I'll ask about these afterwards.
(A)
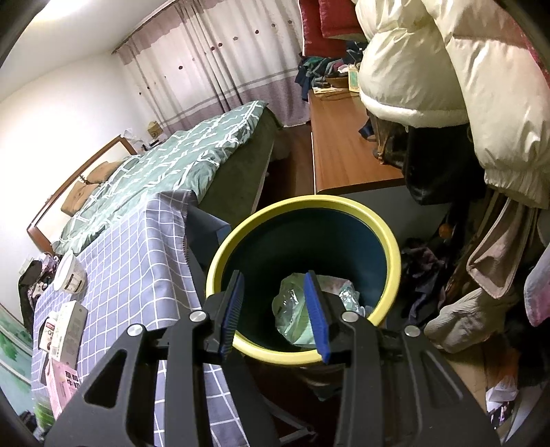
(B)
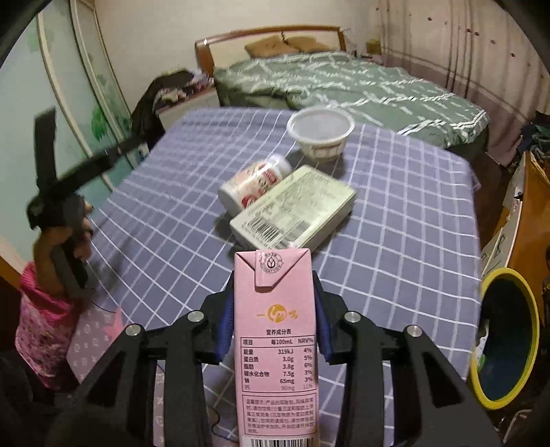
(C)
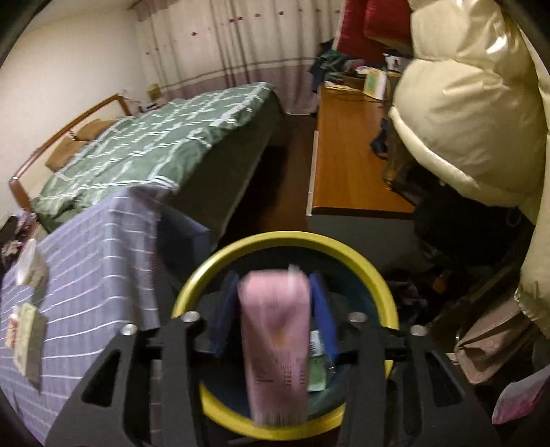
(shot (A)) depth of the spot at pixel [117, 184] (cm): 168.7
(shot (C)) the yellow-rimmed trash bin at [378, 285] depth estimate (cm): 20.0
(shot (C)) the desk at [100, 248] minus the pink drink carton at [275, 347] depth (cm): 12.6
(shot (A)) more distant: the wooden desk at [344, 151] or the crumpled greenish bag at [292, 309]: wooden desk
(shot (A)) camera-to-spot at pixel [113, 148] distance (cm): 223.3
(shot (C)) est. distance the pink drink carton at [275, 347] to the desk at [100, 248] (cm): 26.8
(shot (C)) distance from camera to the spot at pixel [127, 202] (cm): 26.6
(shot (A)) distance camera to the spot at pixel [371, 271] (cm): 27.1
